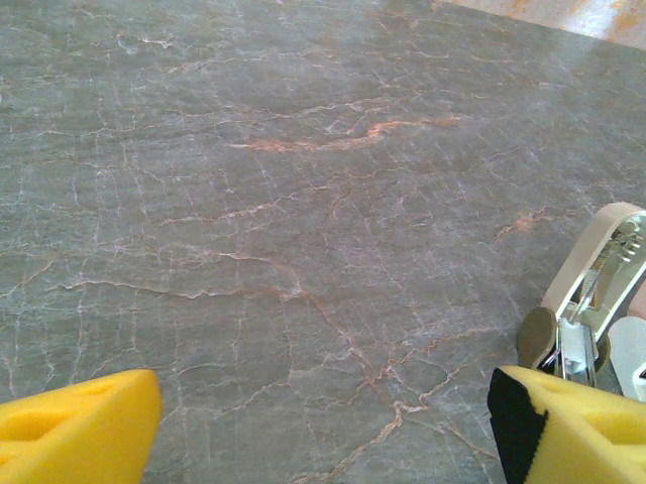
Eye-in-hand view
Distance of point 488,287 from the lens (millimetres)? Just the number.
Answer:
209
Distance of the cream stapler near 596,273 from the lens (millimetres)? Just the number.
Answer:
171
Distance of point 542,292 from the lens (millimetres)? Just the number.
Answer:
216
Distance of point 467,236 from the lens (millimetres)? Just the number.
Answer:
230
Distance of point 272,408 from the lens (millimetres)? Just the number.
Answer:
151
